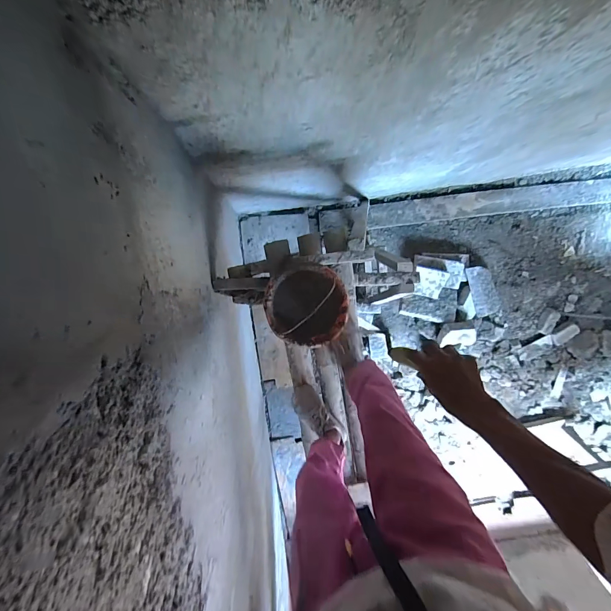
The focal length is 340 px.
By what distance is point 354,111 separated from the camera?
1.07 metres

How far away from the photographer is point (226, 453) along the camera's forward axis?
118.2 cm

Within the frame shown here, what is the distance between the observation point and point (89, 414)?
0.49 metres

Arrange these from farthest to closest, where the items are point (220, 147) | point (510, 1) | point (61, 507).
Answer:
1. point (220, 147)
2. point (510, 1)
3. point (61, 507)

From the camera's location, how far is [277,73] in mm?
784

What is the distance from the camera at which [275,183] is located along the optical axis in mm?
1770

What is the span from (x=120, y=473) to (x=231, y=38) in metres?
0.81

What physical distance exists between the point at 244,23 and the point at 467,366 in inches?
27.52

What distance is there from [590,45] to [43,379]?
4.473 ft

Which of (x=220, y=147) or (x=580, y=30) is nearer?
(x=580, y=30)

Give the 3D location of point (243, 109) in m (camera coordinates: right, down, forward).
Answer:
(-0.167, -0.528, 0.919)

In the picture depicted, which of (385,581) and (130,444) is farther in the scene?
(130,444)

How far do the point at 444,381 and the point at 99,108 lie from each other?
0.74m

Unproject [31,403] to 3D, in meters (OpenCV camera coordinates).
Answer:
(-0.296, 0.106, 0.367)

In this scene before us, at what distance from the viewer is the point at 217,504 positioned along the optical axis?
979 millimetres

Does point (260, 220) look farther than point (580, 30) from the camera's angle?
Yes

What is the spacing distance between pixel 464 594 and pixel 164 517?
542mm

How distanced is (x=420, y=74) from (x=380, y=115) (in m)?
0.26

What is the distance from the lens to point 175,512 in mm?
708

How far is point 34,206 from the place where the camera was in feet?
1.33

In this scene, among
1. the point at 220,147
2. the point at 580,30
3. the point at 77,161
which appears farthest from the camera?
the point at 220,147

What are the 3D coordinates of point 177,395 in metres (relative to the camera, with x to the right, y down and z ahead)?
(-0.295, 0.208, 0.784)

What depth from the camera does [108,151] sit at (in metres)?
0.61
